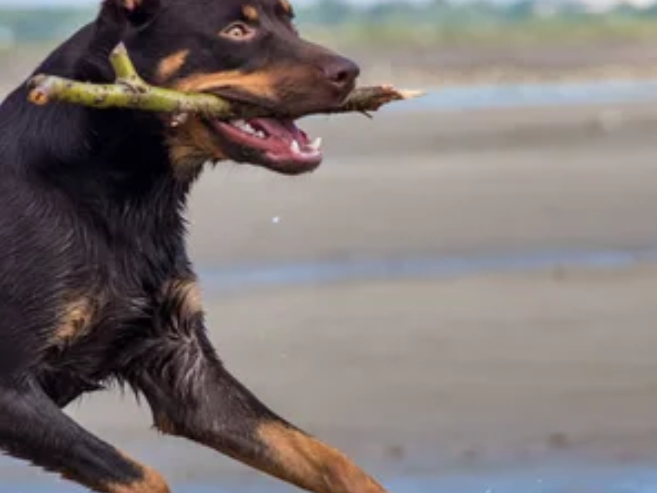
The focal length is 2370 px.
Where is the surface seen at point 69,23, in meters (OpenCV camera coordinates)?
(-8.10, -6.99, 74.24)

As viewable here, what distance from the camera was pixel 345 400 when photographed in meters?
11.5

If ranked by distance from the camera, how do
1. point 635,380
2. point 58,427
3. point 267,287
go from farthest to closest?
point 267,287 → point 635,380 → point 58,427

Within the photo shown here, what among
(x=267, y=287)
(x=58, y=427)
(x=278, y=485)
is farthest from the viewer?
(x=267, y=287)

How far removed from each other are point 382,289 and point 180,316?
8755 mm

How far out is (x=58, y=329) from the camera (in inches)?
246

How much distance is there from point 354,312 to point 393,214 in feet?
19.5

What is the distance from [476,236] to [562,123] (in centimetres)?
1552

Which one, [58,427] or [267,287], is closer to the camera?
[58,427]

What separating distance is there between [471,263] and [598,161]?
900cm

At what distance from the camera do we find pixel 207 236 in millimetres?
18416

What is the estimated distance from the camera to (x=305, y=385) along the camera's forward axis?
1199 cm

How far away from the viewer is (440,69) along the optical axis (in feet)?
185

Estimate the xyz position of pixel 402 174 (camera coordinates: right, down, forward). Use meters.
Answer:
(0.76, -0.74, 24.30)

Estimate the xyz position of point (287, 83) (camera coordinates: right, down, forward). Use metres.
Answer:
(-0.11, -0.43, 6.22)

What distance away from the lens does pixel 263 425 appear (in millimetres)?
6478

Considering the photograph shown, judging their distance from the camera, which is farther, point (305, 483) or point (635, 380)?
point (635, 380)

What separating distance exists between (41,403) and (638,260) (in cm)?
1063

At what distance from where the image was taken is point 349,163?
86.0 feet

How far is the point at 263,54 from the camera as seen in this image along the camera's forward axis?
6.29 meters

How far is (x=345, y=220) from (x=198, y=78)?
13.3 metres

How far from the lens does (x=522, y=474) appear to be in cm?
1000

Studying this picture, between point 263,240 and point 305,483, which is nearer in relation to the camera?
point 305,483
